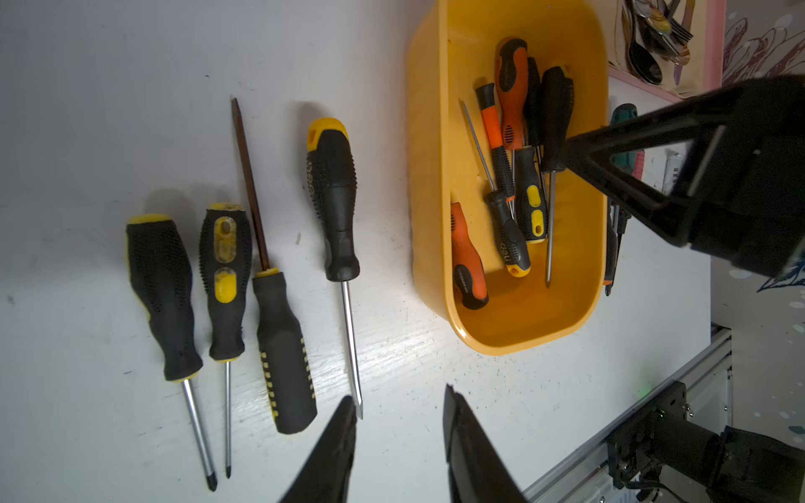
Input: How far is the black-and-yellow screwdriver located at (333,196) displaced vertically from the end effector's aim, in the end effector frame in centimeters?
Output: up: 3.6 centimeters
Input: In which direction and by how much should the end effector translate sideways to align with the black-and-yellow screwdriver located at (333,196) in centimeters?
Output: left: 4.1 centimeters
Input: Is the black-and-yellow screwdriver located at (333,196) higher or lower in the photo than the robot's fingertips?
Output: higher
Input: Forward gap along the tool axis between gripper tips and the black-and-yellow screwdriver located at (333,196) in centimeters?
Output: 10.3 centimeters
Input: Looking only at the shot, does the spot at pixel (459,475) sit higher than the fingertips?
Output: no
